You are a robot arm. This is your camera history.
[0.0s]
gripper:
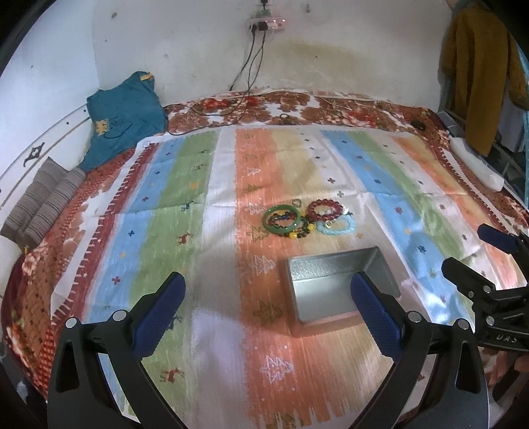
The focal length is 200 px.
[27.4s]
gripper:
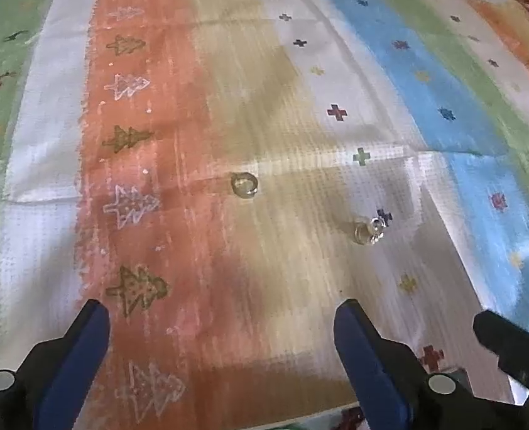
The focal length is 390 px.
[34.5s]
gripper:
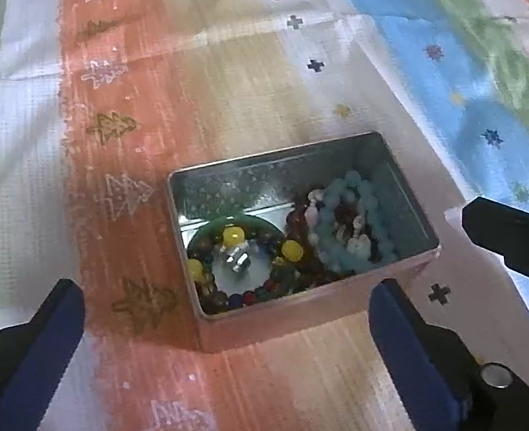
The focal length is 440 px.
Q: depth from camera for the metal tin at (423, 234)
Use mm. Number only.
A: 241
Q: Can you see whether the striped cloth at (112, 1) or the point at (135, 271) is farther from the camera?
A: striped cloth at (112, 1)
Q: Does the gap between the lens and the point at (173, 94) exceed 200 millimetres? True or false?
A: true
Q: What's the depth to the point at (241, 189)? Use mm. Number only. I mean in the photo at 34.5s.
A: 273
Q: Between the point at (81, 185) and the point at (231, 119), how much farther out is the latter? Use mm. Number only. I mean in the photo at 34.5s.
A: 50
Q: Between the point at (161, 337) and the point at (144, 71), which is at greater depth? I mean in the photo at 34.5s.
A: point at (144, 71)
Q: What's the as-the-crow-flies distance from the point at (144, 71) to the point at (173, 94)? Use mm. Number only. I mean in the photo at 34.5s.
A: 39
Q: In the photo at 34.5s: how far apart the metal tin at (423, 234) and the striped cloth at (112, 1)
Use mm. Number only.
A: 372
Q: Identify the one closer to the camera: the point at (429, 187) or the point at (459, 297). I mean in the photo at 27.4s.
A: point at (459, 297)
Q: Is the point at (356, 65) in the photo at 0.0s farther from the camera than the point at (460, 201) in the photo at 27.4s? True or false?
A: true
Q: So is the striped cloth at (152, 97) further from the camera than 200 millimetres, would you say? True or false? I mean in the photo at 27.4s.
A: true
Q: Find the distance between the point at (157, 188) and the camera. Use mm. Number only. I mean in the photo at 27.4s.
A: 276
